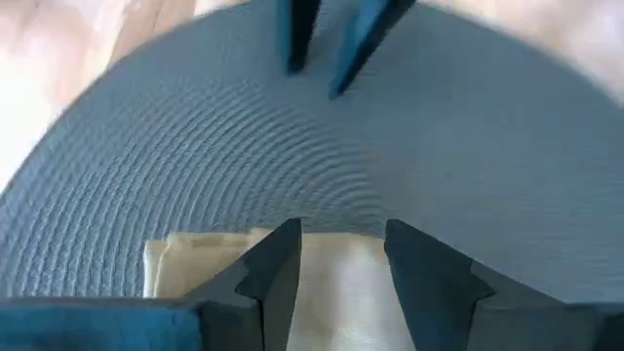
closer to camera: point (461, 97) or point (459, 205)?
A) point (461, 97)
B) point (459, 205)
B) point (459, 205)
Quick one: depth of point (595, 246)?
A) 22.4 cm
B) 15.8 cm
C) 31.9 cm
B) 15.8 cm
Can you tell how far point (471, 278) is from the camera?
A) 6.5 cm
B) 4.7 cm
A) 6.5 cm
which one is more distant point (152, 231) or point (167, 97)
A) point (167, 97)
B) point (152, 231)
A) point (167, 97)
